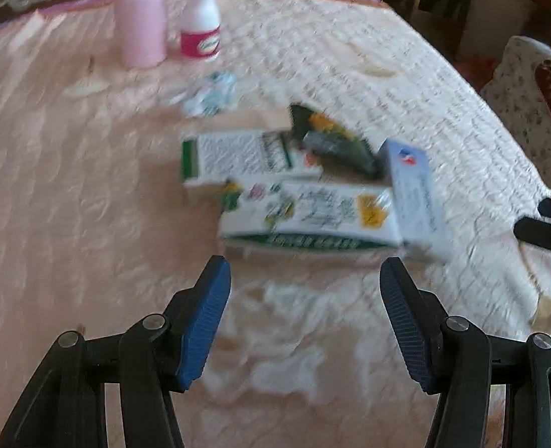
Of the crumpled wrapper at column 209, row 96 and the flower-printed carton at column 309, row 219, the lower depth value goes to the flower-printed carton.
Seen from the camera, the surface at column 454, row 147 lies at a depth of 12.2 inches.
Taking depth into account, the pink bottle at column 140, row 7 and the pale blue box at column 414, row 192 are 13.5 inches apart.
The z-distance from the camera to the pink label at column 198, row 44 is 12.3 inches.
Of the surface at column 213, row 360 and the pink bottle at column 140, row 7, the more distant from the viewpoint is the pink bottle at column 140, row 7.
